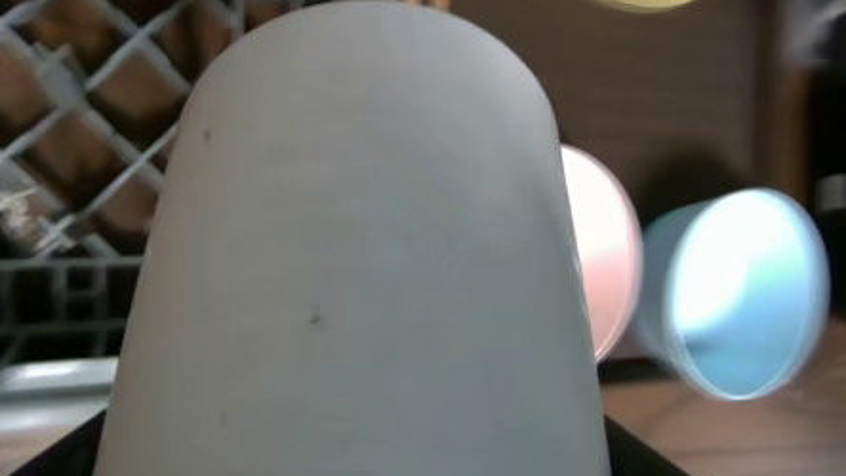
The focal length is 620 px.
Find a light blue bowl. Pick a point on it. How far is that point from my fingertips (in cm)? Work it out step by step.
Where the fingertips would meet: pixel (349, 438), depth ~ 9.5 cm
Light blue bowl: pixel (734, 297), depth ~ 39.8 cm
Forward = object depth - fingertip depth = 39.8 - 9.5 = 30.3 cm
Right of the fingertips ~ 24.6 cm
Down from the fingertips ~ 1.7 cm
Total distance = sqrt(forward**2 + right**2 + down**2) = sqrt(30.3**2 + 24.6**2 + 1.7**2) = 39.1 cm
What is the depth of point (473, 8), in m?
0.34
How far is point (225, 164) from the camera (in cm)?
8.2
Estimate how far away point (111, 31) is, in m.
0.27
